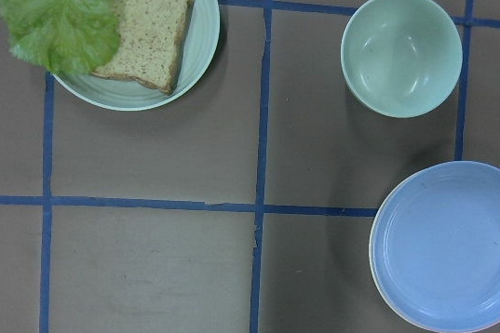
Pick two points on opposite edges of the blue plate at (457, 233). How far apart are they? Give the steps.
Real size ~ 20.5 cm
Opposite edges: (449, 162), (464, 332)
Size in the image = sqrt((464 - 449)**2 + (332 - 162)**2) = 171 px
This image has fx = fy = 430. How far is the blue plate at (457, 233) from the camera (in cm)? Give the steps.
Depth = focal length * real size / size in the image = 430 * 20.5 / 171 = 51.5 cm
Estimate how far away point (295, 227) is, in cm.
52.5
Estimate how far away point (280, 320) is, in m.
0.529
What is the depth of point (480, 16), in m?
0.534
